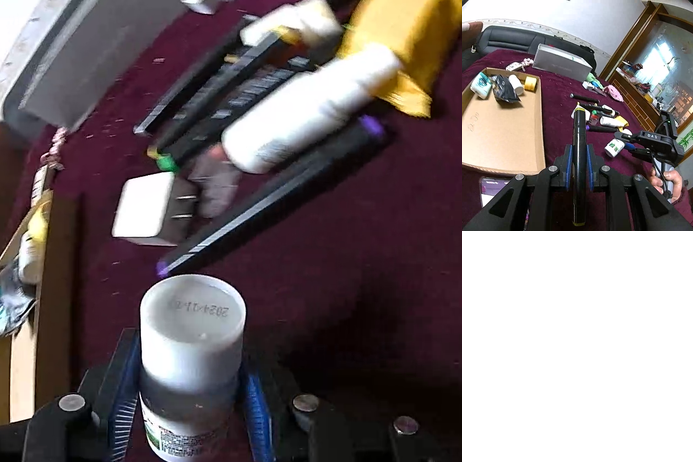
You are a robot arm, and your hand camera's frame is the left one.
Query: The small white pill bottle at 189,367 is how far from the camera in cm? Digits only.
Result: 8.6
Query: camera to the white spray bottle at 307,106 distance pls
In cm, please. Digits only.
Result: 13.7
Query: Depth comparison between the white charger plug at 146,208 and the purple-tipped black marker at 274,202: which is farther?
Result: white charger plug
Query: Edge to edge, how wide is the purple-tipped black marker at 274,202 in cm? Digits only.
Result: 2.0
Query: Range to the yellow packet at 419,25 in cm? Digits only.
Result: 9.8
